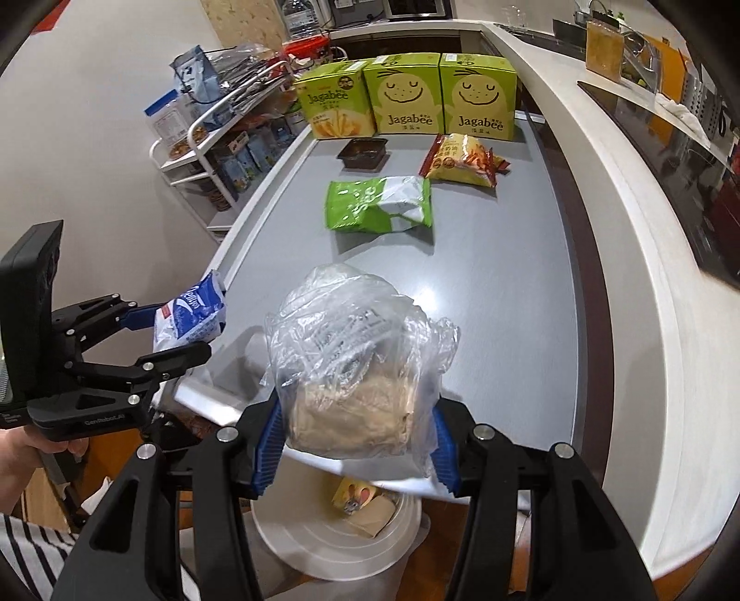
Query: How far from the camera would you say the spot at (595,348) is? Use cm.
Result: 17.2
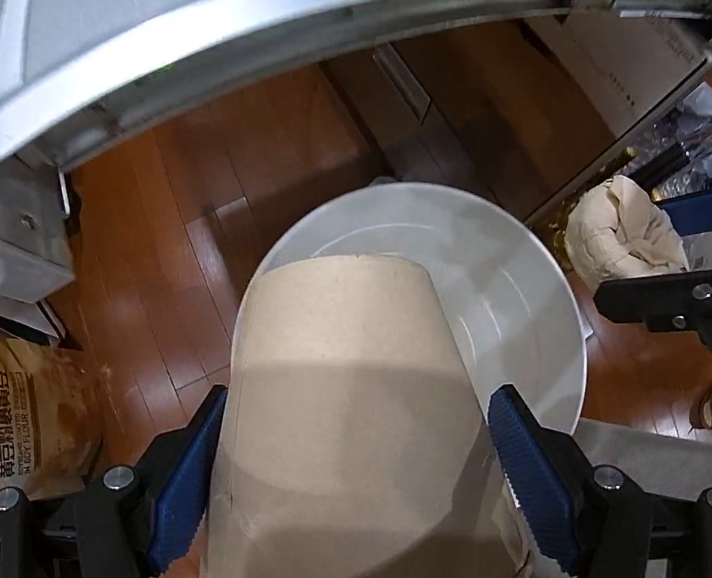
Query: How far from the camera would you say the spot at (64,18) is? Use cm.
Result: 8.7
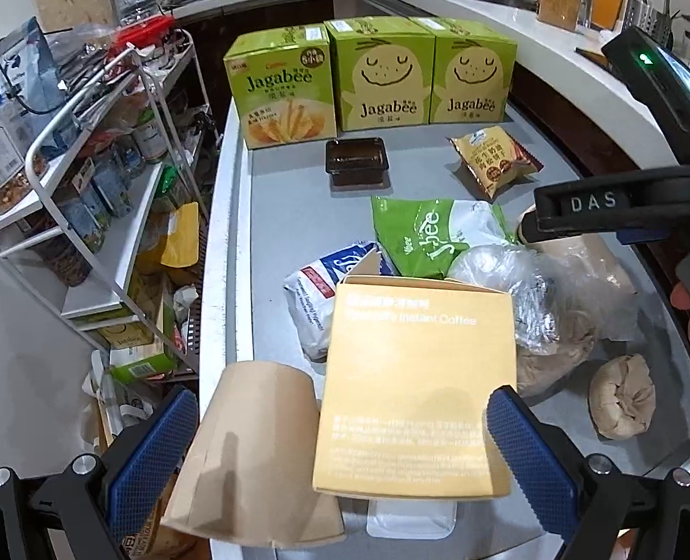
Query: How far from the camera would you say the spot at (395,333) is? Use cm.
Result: 13.2
